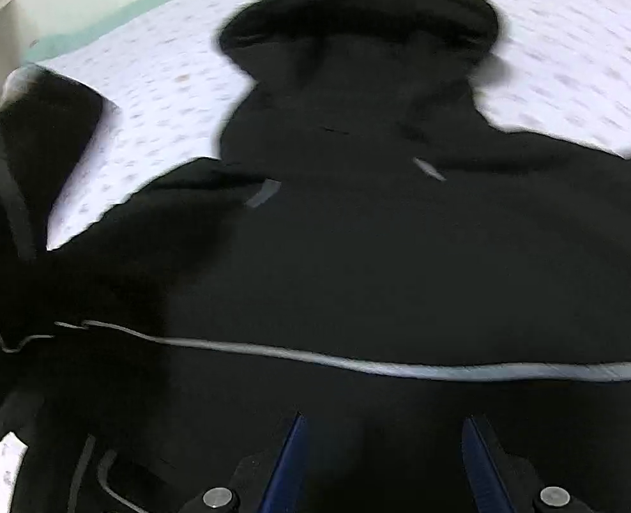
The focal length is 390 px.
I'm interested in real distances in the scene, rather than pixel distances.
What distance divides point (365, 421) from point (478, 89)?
1.007 feet

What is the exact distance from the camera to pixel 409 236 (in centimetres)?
23.4

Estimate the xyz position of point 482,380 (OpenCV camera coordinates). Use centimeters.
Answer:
(8.3, 6.1, 17.8)

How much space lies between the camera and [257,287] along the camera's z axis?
24.4cm

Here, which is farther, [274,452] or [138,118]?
[138,118]

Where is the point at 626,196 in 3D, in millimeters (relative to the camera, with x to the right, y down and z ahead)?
(203, -51, 203)

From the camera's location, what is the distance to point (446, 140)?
0.269m

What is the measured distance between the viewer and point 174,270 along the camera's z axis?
0.280 meters

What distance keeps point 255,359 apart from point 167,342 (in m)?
0.069

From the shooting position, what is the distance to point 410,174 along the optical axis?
0.263m

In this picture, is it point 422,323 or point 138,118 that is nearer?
point 422,323

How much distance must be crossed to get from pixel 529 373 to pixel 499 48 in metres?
0.351

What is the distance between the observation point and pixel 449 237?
0.225m

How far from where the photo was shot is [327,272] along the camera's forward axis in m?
0.235

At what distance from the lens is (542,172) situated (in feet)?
0.758

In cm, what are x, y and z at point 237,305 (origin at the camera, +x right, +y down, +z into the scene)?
(-4.8, 2.9, 24.1)

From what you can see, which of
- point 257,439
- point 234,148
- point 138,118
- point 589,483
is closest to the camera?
point 589,483

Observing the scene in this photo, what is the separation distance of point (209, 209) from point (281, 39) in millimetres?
203

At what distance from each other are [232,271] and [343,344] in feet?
0.309

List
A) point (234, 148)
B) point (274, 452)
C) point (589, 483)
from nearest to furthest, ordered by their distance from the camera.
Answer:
point (274, 452)
point (589, 483)
point (234, 148)

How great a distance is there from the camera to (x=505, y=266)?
20.6cm

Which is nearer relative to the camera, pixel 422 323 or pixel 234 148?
pixel 422 323

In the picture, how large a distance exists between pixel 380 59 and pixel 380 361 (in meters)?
0.284
